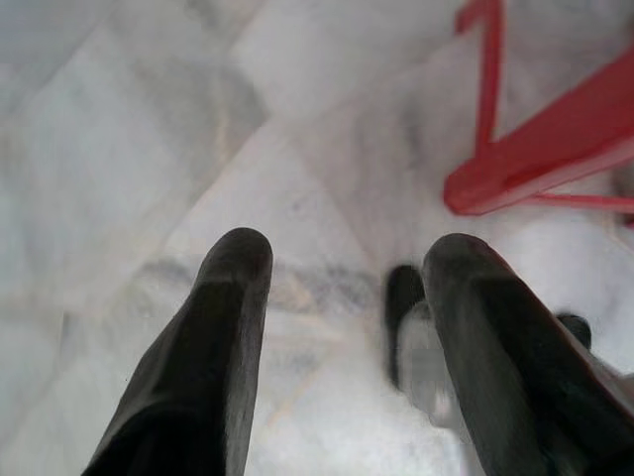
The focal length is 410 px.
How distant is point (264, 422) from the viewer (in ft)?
2.133

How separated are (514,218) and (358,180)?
0.256m

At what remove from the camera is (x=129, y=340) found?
2.197ft

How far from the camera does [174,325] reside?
0.066 m

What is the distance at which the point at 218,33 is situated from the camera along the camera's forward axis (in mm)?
665

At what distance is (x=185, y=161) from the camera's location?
0.666m

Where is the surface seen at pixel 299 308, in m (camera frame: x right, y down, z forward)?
(-0.033, 0.113, 0.650)

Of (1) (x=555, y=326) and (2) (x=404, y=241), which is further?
(2) (x=404, y=241)

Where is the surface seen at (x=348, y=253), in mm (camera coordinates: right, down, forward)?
(45, 23, 647)

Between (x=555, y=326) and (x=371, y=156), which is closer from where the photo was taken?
(x=555, y=326)

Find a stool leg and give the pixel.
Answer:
(535, 159)

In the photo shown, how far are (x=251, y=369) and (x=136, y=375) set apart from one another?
0.075ft

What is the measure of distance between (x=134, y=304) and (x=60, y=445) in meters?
0.273

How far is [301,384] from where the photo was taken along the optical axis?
0.648m

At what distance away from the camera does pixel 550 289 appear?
2.076ft

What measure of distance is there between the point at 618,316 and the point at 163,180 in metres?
0.765

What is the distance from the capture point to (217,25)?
2.183 feet
